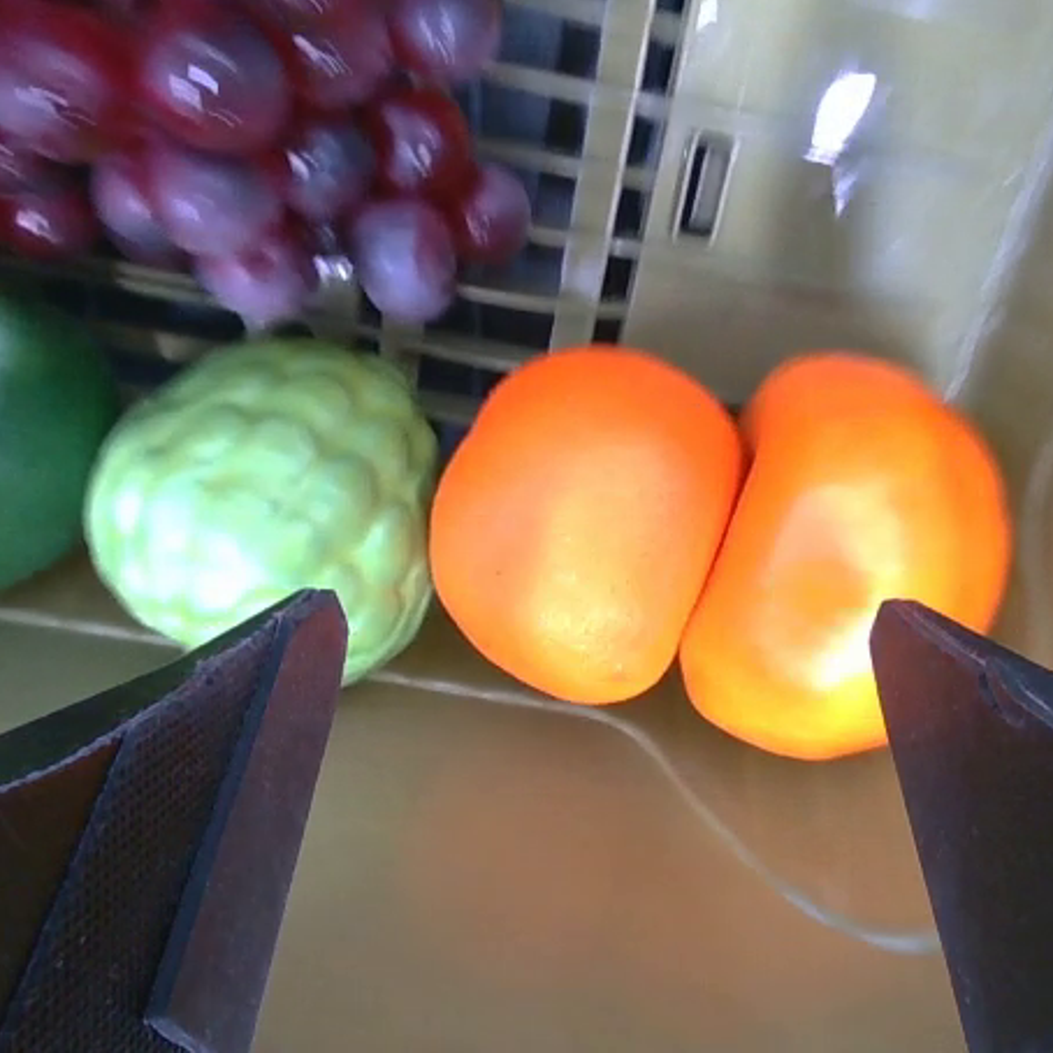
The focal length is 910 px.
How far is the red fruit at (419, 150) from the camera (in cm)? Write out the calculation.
Physical size ≈ 1.9 cm
Endpoints: (419, 89), (419, 193)
Size in the image = 193 − 89 = 104 px
Depth = focal length × physical size ÷ size in the image = 910 × 1.9 ÷ 104 = 16.6 cm
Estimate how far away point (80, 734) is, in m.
0.086
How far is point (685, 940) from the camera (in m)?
0.177
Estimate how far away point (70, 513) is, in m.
0.195
